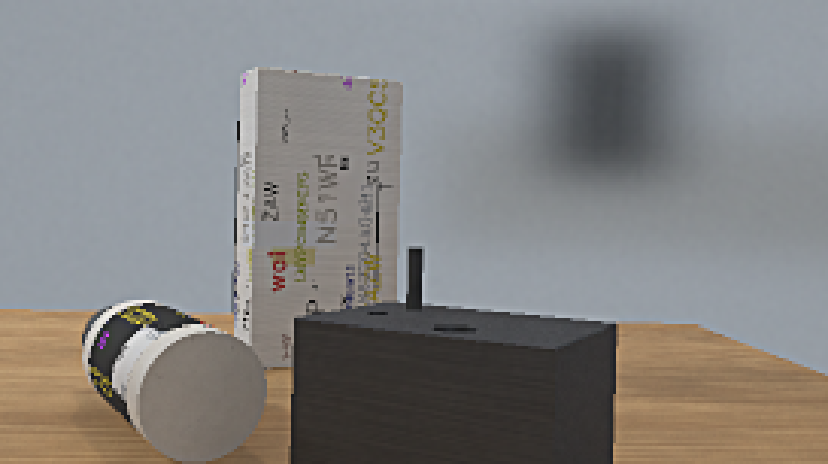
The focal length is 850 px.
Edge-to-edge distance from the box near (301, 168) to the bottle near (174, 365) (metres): 0.053
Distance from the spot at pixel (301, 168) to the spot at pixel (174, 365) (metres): 0.184
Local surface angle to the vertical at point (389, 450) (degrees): 0
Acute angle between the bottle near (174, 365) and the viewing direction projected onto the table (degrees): 32
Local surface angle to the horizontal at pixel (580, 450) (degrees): 90
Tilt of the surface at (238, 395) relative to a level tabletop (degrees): 90
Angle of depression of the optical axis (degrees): 2
